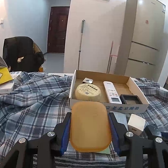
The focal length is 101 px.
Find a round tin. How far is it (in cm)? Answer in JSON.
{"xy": [88, 91], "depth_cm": 26.8}
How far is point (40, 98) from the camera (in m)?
0.266
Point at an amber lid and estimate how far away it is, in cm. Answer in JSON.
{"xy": [89, 126], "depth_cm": 9.8}
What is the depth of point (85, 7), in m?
1.272
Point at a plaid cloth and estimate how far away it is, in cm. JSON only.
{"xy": [24, 109], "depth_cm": 22.2}
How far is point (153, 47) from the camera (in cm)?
118.1
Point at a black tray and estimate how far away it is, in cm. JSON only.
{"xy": [130, 99], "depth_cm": 33.6}
